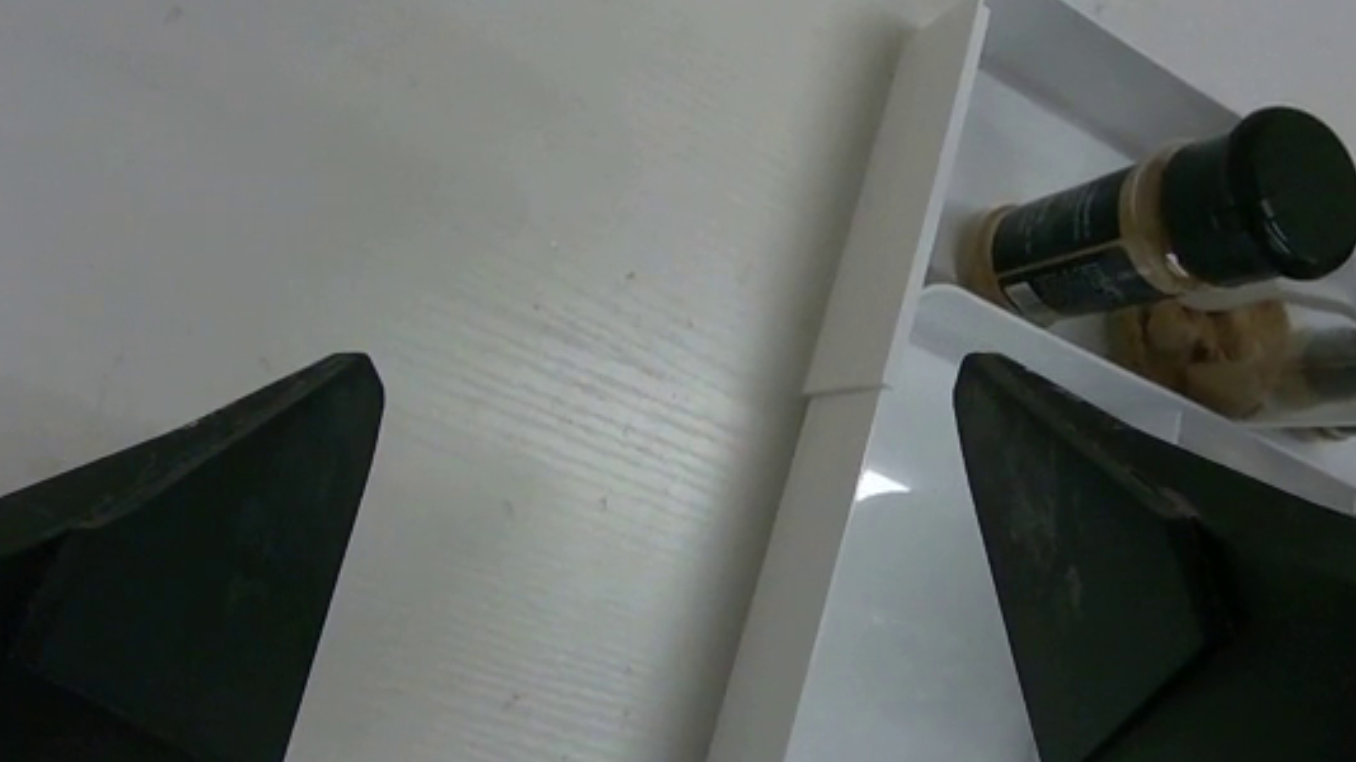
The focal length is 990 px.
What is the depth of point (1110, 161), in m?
0.347
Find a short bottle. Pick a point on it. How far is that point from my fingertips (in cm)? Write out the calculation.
Where the fingertips would meet: at (663, 378), depth ~ 14.9 cm
Short bottle: at (1248, 204), depth ~ 21.9 cm
Ahead = object depth - fingertip depth = 21.9 - 14.9 = 7.0 cm
Right of the fingertips ~ 12.8 cm
Down from the fingertips ~ -3.1 cm
Total distance = sqrt(ahead**2 + right**2 + down**2) = sqrt(7.0**2 + 12.8**2 + (-3.1)**2) = 14.9 cm
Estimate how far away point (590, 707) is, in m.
0.244
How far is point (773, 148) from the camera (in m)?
0.296
